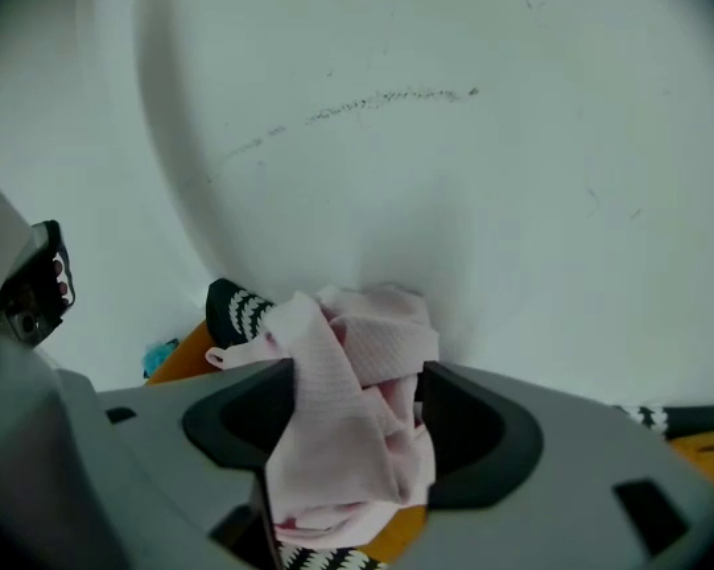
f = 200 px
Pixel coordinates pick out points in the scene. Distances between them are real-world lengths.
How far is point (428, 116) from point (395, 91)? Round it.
1 inch
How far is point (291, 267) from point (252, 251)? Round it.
3 inches
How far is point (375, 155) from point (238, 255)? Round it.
12 inches
